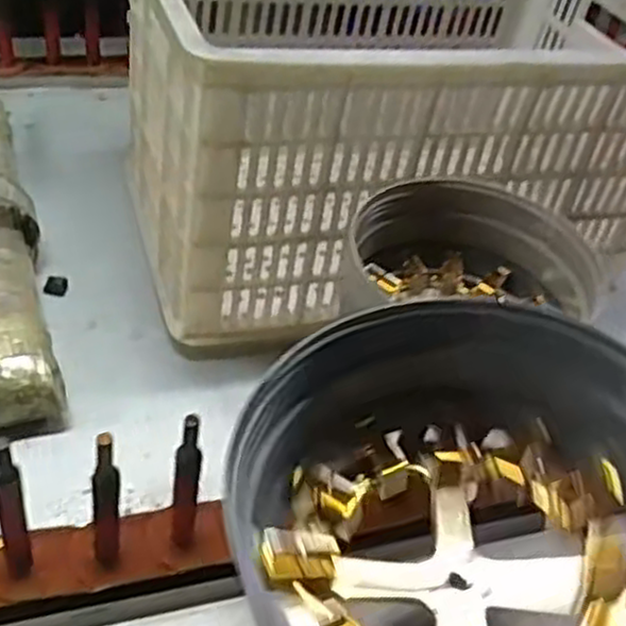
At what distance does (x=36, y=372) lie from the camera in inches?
22.83

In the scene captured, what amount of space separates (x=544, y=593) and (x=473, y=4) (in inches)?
30.35

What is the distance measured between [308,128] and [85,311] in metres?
0.268

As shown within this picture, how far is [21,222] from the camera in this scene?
2.313ft

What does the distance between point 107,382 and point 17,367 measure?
0.307ft

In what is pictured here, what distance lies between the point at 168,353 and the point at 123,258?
0.427 ft

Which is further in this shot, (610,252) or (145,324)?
(610,252)

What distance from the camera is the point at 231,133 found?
546mm

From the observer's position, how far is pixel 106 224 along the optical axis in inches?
31.10

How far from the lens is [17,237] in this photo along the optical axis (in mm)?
690

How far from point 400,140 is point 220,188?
14.7 centimetres

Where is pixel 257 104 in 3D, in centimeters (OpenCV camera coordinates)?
(-3.9, -14.8, 55.7)

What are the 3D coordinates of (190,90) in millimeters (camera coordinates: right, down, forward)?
(-84, -153, 538)

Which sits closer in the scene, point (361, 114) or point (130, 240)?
point (361, 114)

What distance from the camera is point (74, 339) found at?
2.220ft

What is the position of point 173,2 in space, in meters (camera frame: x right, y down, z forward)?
(-0.099, -0.220, 0.551)

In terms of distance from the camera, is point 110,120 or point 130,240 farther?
point 110,120

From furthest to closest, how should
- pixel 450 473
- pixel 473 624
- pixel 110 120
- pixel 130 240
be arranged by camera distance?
pixel 110 120 > pixel 130 240 > pixel 450 473 > pixel 473 624

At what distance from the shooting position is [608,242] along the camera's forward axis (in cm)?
79.0

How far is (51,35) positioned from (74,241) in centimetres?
34.5

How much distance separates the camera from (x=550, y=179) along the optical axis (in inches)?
27.56

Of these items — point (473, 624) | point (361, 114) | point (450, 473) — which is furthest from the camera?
point (361, 114)

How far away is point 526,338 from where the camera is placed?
279mm
